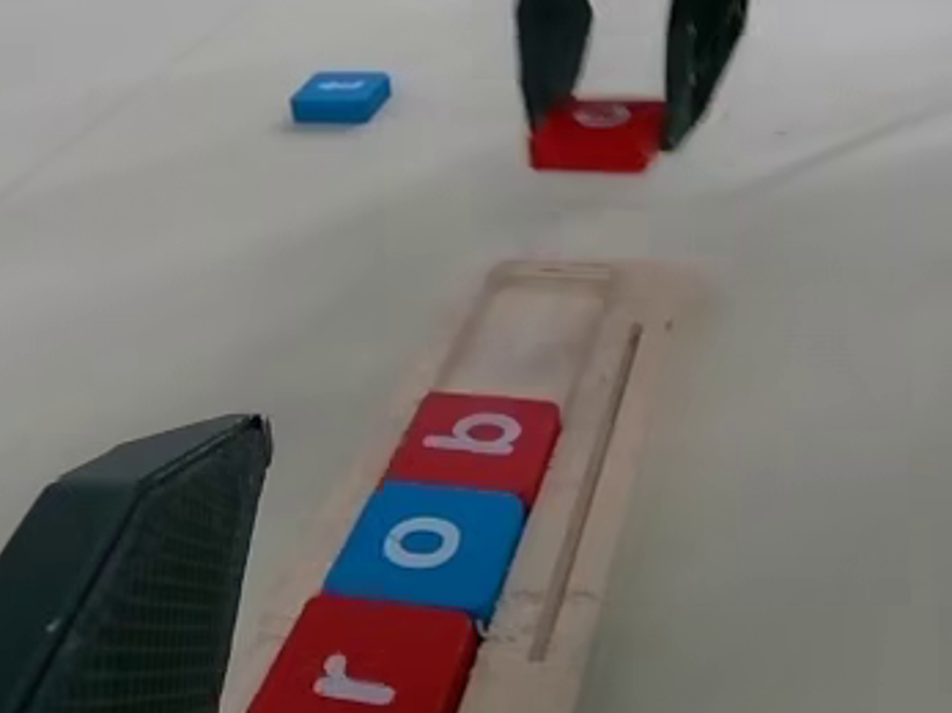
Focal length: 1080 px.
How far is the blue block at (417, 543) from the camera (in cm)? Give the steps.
Actual span ≈ 3.1 cm
Endpoints: (352, 530), (508, 561)
Apparent span = sqrt((508 - 352)^2 + (561 - 530)^2) = 159 px
Depth = focal length * actual span / apparent span = 1080 * 3.1 / 159 = 21.1 cm
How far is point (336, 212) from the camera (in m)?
0.352
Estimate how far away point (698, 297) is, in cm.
29.9
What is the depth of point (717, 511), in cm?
23.6
